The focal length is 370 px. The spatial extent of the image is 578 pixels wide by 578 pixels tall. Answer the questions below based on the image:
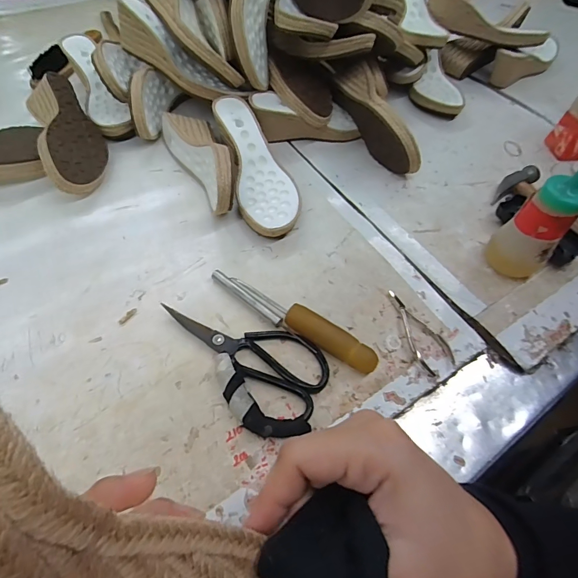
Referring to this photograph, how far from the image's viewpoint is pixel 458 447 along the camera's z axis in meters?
0.382

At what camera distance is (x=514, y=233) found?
1.445 ft

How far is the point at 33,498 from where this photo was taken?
0.087 meters

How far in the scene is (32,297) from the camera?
16.65 inches

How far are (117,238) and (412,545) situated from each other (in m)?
0.448

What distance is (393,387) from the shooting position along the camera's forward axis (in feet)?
1.296

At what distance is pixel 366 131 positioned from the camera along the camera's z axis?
22.44 inches

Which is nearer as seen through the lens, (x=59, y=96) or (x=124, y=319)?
(x=124, y=319)

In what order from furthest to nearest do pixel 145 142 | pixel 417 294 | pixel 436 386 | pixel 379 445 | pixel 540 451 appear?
1. pixel 540 451
2. pixel 145 142
3. pixel 417 294
4. pixel 436 386
5. pixel 379 445

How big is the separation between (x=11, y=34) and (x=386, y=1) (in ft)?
2.573

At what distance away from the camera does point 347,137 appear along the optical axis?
1.969 ft

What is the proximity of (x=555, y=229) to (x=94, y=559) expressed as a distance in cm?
46.9

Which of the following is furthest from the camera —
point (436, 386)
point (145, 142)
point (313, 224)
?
point (145, 142)

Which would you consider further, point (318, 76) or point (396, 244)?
point (318, 76)

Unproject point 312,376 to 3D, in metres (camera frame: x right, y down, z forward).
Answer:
(0.024, 0.090, 0.394)

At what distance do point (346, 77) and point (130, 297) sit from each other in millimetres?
473

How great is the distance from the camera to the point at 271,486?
168 millimetres

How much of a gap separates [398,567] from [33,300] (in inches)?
17.21

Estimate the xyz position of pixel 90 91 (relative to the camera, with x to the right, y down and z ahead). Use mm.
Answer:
(-329, -327, 594)

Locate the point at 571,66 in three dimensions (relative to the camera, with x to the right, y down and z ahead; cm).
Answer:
(62.8, -49.4, 80.9)

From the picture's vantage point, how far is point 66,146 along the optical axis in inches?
19.13

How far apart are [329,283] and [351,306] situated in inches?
1.54

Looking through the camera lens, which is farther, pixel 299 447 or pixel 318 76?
pixel 318 76
